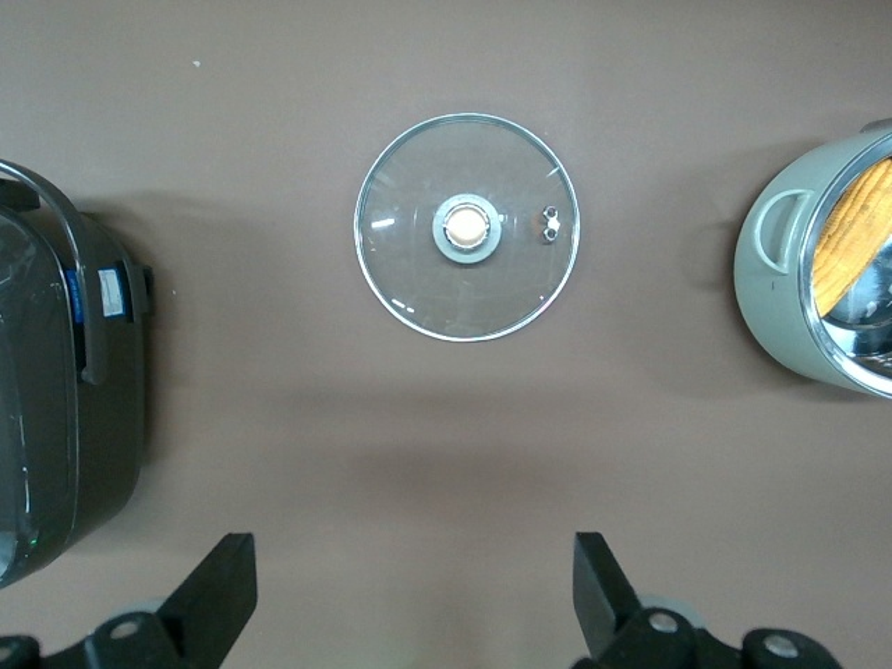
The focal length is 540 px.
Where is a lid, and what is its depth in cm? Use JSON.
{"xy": [466, 230], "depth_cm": 54.9}
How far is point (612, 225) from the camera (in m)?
0.57
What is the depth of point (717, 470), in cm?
60.3
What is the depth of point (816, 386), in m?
0.59
